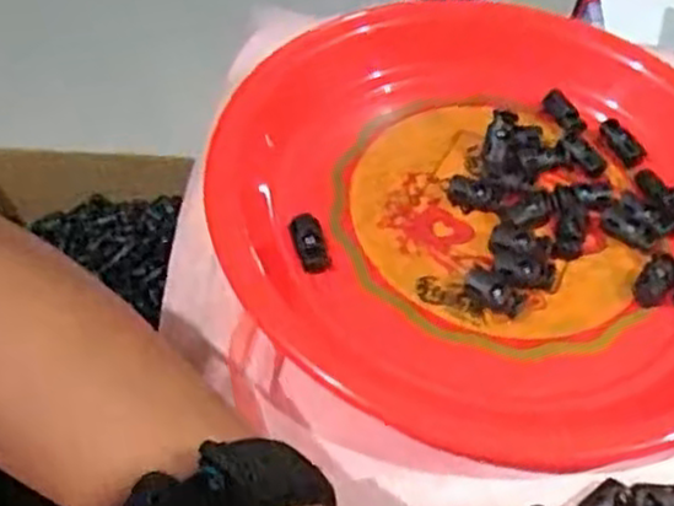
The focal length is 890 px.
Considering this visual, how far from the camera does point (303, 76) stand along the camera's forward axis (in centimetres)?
43.9

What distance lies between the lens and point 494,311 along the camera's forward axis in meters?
0.374

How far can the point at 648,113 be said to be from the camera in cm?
44.2

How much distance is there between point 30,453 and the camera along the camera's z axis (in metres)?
0.275

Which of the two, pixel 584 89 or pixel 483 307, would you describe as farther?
pixel 584 89

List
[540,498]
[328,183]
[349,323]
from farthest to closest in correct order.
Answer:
[328,183], [349,323], [540,498]

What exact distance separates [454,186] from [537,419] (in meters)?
0.119

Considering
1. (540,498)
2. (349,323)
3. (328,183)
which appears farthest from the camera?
(328,183)

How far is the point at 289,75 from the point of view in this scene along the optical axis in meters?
0.434

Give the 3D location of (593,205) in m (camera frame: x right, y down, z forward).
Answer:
(0.120, -0.022, 0.411)

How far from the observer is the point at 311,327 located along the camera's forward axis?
37.3 centimetres

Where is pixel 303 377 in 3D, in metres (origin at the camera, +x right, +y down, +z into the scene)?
(-0.013, 0.048, 0.346)

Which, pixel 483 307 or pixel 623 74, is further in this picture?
pixel 623 74

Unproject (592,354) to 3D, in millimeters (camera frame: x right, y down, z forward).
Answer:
(107, 43, 369)

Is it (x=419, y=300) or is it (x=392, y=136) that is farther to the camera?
(x=392, y=136)

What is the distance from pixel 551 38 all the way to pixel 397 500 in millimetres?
257

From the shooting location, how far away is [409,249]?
0.395m

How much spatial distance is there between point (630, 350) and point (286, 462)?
0.177m

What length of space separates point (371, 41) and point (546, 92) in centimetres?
9.4

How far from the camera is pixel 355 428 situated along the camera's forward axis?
1.112ft

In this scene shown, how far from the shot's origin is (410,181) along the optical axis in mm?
416

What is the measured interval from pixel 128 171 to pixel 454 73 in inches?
18.29

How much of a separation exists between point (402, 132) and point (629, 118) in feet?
0.380
